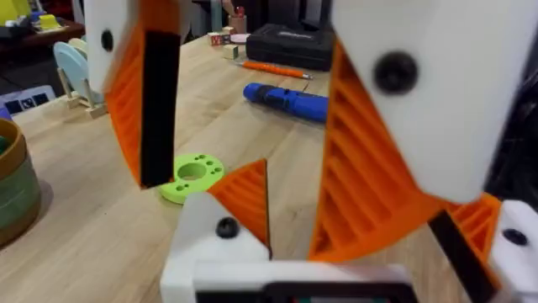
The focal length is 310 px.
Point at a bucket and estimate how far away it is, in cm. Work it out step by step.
Pixel: (13, 185)
Endpoints: (20, 129), (20, 235)
Apparent span = 235 - 129 = 106 px
True span ~ 11.5 cm
Depth = focal length * true span / apparent span = 310 * 11.5 / 106 = 33.6 cm
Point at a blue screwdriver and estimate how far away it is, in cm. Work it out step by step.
Pixel: (286, 100)
Endpoints: (283, 111), (287, 90)
Apparent span = sqrt((287 - 283)**2 + (111 - 90)**2) = 21 px
True span ~ 4.1 cm
Depth = focal length * true span / apparent span = 310 * 4.1 / 21 = 60.5 cm
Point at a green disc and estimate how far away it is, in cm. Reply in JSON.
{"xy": [192, 176], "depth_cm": 42.8}
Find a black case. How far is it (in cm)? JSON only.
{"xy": [294, 44], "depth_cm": 76.6}
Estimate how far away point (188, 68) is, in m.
0.758
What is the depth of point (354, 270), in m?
0.096
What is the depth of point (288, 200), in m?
0.400
